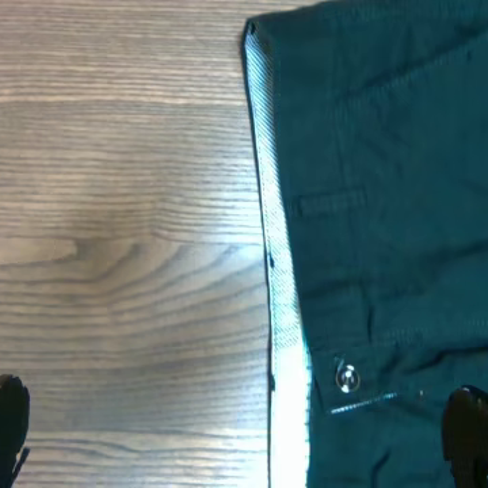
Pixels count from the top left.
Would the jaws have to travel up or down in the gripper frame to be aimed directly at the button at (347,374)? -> Down.
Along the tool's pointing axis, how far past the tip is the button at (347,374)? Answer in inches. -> ~5.8 inches.
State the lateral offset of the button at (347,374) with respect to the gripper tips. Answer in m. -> Right: 0.070 meters.
